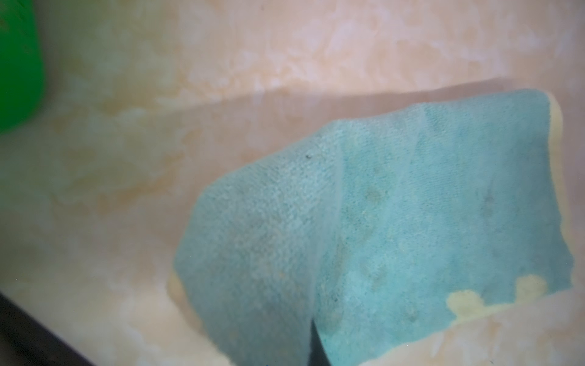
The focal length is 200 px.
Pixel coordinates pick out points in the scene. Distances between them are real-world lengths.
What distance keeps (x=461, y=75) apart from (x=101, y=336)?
0.967ft

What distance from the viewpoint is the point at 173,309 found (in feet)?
0.43

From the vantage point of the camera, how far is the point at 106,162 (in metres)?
0.13

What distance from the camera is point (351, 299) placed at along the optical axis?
0.395 feet

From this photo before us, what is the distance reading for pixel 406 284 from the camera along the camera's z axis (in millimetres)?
128

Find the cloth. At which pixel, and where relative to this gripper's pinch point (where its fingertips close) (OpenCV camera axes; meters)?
[379,222], offset (0.057, -0.029, 0.026)

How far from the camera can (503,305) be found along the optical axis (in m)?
0.14

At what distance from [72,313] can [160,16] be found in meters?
0.18

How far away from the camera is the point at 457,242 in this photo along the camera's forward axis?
0.13 metres

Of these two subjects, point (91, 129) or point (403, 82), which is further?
point (403, 82)

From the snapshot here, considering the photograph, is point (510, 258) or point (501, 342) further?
point (501, 342)

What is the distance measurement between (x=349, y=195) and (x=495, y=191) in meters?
0.11

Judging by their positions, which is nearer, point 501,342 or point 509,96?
point 509,96

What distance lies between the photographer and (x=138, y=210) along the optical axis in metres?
0.13

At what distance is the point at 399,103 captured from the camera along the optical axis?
5.68 inches

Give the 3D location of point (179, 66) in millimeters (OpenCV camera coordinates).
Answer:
(-66, -69, 129)

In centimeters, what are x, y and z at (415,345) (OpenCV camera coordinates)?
(9.7, 11.3, 15.2)

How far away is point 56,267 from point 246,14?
189 mm
